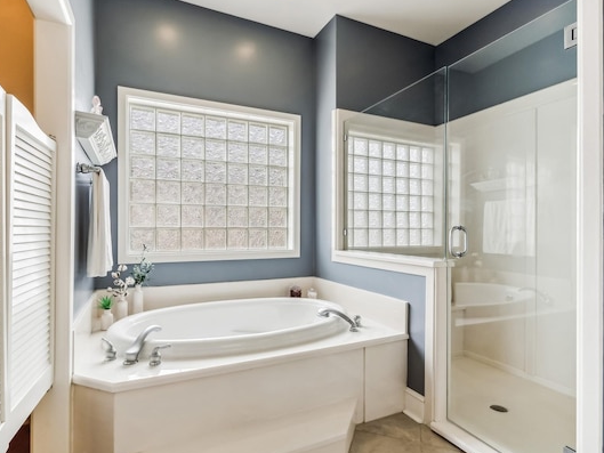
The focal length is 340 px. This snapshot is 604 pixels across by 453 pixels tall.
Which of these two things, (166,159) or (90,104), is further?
(166,159)

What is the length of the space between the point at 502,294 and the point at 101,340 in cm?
257

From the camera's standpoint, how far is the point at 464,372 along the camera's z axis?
217 cm

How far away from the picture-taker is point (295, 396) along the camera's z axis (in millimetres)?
1820

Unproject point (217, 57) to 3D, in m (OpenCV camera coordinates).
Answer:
(-0.71, -1.41, 2.86)

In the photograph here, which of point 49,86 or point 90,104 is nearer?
point 49,86

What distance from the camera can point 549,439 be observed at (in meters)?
1.70

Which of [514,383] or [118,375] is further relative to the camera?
[514,383]

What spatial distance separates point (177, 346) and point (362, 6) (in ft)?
9.24

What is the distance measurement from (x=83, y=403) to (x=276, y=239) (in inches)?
77.4

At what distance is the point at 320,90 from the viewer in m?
3.17

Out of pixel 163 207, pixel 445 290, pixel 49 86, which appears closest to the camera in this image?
pixel 49 86

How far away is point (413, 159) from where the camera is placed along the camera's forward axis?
112 inches

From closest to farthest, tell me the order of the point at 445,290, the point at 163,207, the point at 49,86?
the point at 49,86, the point at 445,290, the point at 163,207

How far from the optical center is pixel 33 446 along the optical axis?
4.61 feet

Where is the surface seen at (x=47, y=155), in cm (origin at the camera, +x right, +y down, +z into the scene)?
(-103, -29, 137)

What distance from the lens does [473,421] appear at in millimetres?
1973

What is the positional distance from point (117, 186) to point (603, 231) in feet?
9.17

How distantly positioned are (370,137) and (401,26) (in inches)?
41.9

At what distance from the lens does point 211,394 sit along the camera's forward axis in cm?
163

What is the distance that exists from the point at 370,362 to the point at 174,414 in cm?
113

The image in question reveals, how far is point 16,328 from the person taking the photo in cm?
105

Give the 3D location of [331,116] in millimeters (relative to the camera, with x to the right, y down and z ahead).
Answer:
(253, -946, 2977)
